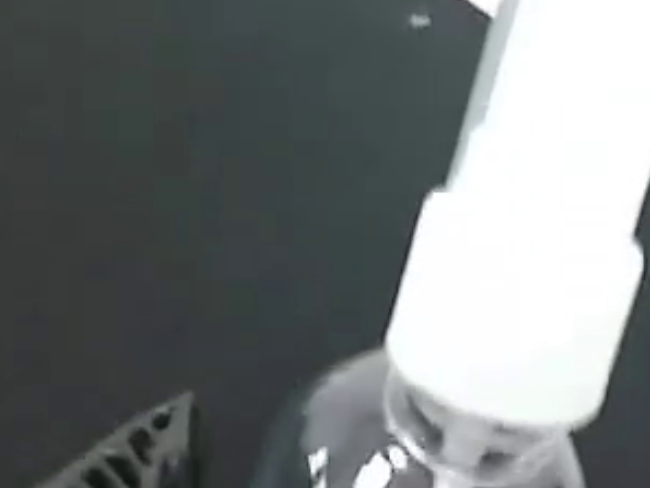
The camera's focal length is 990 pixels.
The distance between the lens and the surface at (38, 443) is 8.6in.
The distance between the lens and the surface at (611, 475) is 9.8in.
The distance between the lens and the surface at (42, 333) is 9.3in.
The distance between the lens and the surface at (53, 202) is 10.4in.
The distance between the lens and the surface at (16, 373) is 9.0in.
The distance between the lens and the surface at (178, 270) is 10.1in.
